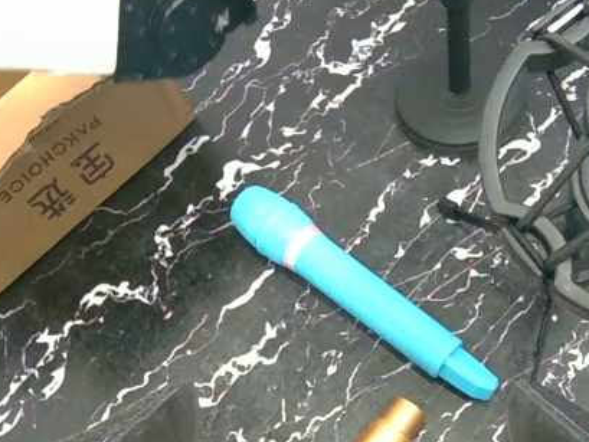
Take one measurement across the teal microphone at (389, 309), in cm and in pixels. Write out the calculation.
True span ≈ 23.4 cm
Endpoints: (236, 199), (497, 387)
Apparent span = √((497 - 236)² + (387 - 199)²) = 322 px
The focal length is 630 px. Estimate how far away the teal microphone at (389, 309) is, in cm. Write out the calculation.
Depth = focal length × true span / apparent span = 630 × 23.4 / 322 = 45.8 cm
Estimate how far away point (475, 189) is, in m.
0.493
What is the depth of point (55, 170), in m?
0.485
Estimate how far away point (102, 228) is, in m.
0.531
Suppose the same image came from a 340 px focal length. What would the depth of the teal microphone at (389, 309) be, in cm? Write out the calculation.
Depth = focal length × true span / apparent span = 340 × 23.4 / 322 = 24.7 cm
